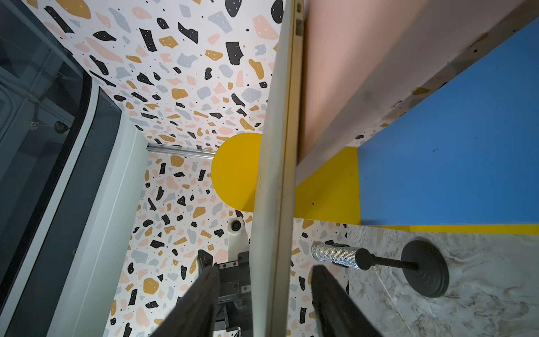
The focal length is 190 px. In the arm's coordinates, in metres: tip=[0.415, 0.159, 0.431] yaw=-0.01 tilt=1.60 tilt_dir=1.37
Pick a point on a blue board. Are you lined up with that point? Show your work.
Blue board: at (450, 165)
Going straight down, the gripper lands: right of the picture
Gap right in the picture ≈ 0.049 m (as if seen from straight overhead; perspective puts the point's pixel left of the landing spot)
Gap up in the picture ≈ 0.192 m
Picture right, in the arm's axes = (cos(yaw), sin(yaw)) = (cos(-0.01), sin(-0.01)) = (1.000, -0.010)
Picture up, in the arm's axes = (-sin(yaw), cos(yaw)) = (0.010, 1.000)
Move = gap right * picture right + gap up * picture up = 0.049 * (1.000, -0.010) + 0.192 * (0.010, 1.000) = (0.051, 0.192) m
New position = tip + move = (0.415, 0.159) + (0.051, 0.192) = (0.466, 0.351) m
Distance to move = sqrt(0.051^2 + 0.192^2) = 0.199 m
Lined up (within 0.02 m)? 0.199 >= 0.02, so no
